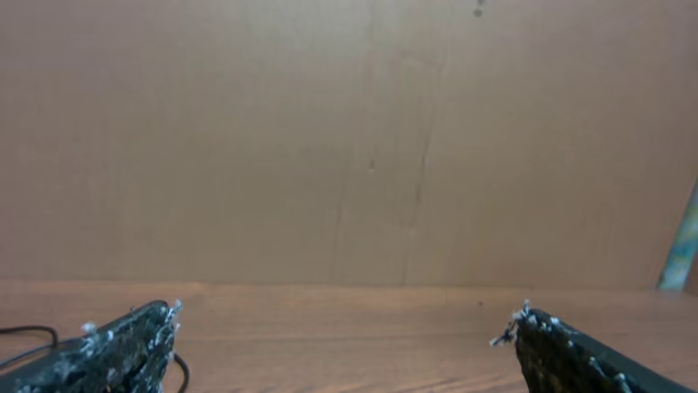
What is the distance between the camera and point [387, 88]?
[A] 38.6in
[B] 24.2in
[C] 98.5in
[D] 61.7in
[B] 24.2in
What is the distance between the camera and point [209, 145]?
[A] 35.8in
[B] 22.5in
[B] 22.5in
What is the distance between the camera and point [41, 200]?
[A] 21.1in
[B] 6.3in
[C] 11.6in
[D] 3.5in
[A] 21.1in
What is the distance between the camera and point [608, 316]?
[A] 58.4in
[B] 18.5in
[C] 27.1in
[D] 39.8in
[C] 27.1in
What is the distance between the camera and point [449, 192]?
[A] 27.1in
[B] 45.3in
[A] 27.1in
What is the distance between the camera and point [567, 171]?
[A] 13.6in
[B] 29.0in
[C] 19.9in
[B] 29.0in
